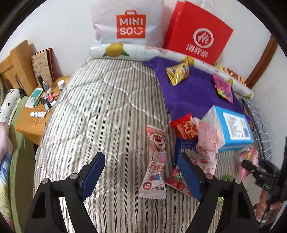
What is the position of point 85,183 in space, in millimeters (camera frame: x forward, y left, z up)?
(65, 41, -43)

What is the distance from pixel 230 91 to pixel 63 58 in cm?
78.3

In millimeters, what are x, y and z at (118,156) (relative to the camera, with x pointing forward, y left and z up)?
(170, 38, -51)

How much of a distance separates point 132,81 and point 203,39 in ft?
1.04

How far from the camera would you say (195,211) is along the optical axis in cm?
13.5

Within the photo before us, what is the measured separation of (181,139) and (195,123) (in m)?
0.04

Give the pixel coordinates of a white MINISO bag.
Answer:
[129, 23]

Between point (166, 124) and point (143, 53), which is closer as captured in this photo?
point (166, 124)

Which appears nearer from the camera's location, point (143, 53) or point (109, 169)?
point (109, 169)

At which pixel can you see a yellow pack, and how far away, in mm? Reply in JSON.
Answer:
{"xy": [177, 72], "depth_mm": 280}

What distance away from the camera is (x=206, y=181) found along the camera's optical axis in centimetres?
6.4

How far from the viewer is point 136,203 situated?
0.441ft

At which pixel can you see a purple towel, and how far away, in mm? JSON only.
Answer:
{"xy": [193, 89], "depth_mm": 301}

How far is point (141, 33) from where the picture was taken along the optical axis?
25.4cm

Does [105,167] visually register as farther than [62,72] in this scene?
No

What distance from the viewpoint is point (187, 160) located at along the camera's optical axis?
0.301 ft

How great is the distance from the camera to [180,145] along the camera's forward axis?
0.577ft

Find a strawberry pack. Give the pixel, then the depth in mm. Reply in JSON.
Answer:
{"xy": [176, 181], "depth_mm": 151}

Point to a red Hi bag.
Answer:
(199, 33)

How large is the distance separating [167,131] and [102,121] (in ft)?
0.41

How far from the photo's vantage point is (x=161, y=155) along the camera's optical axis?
157 millimetres

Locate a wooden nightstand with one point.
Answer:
(30, 125)

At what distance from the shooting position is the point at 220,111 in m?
0.19
